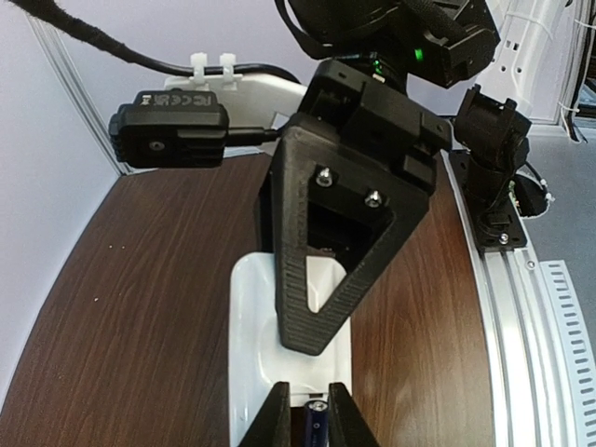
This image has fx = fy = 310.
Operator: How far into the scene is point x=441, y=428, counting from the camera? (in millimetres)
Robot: 228 mm
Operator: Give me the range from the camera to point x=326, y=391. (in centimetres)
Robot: 10.5 cm
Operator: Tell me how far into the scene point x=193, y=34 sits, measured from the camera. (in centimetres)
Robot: 45.4 cm
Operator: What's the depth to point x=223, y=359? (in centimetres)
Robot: 32.1 cm
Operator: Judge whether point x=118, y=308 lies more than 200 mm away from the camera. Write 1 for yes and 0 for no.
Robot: 1
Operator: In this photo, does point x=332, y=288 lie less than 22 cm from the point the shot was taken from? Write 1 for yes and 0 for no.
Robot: 1
